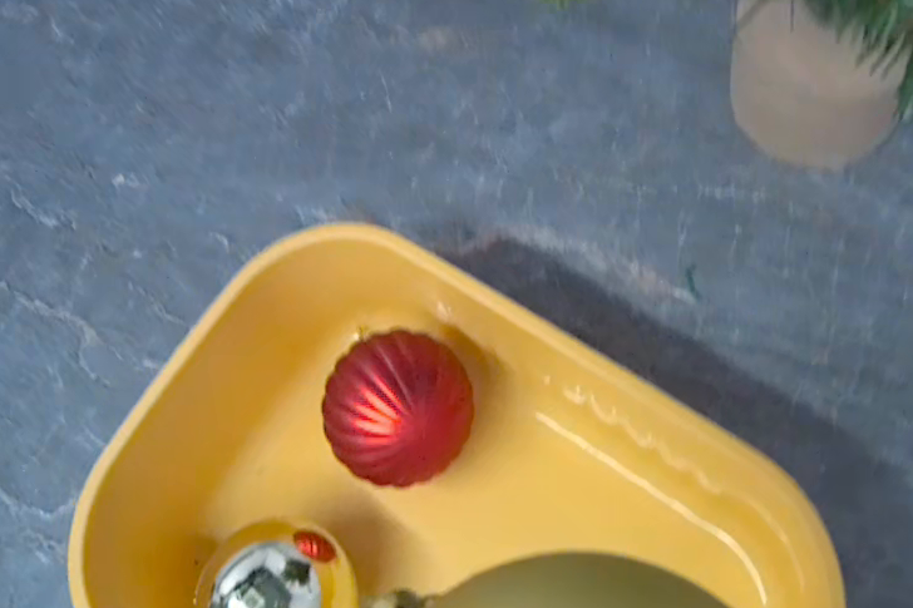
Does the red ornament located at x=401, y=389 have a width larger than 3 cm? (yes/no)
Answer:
yes
